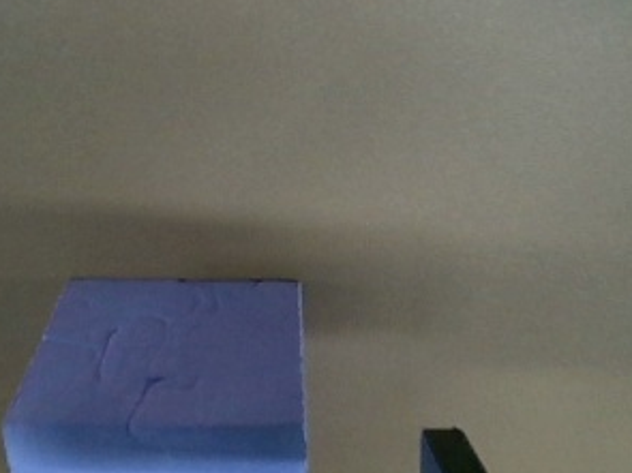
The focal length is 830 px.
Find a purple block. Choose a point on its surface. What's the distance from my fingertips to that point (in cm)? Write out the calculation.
Where the fingertips would meet: pixel (179, 442), depth ≈ 16.4 cm
Purple block: pixel (155, 420), depth ≈ 16.4 cm
Forward = object depth - fingertip depth = 16.4 - 16.4 = 0.0 cm
Right of the fingertips ≈ -0.5 cm
Down from the fingertips ≈ -0.4 cm
Distance = √(forward² + right² + down²) = √(0.0² + (-0.5)² + (-0.4)²) = 0.6 cm
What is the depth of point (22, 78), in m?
0.204
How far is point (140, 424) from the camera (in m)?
0.163
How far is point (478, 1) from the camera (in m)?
0.191
